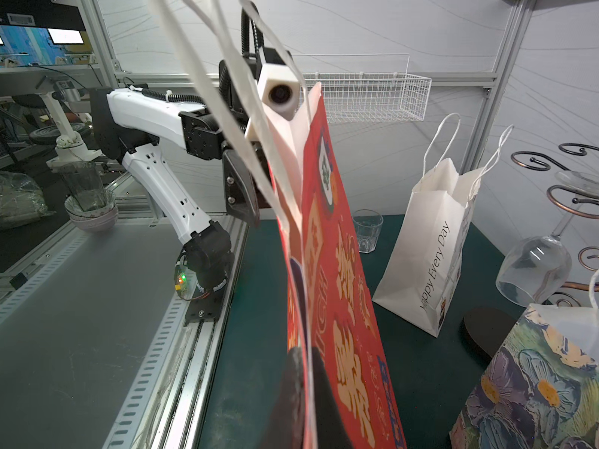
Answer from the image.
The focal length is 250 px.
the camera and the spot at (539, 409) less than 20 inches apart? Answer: yes
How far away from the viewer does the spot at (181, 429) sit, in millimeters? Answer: 388 millimeters
